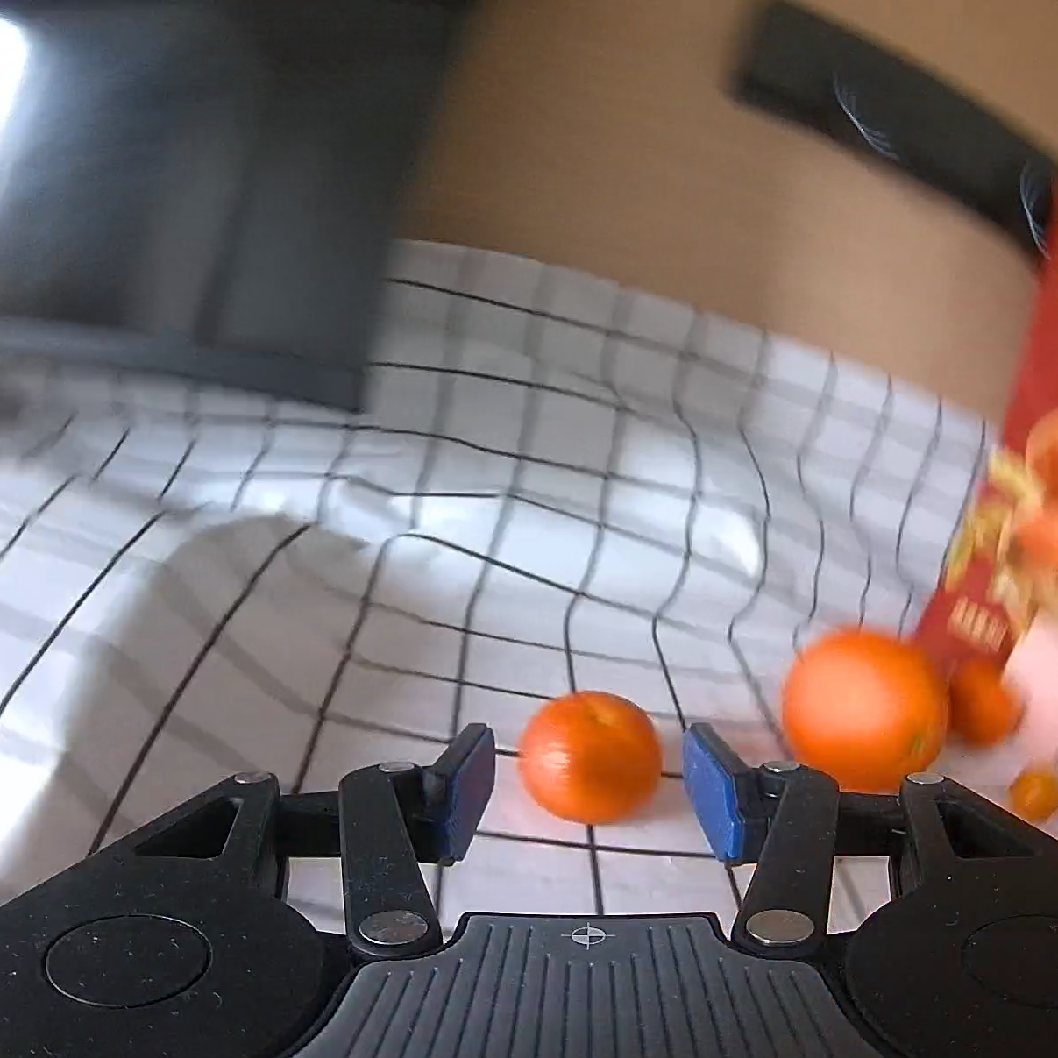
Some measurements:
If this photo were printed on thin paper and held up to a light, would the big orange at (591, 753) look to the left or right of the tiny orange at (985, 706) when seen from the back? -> right
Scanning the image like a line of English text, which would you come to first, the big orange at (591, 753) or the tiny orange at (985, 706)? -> the big orange
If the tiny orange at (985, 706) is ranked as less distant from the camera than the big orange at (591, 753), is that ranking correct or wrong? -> wrong
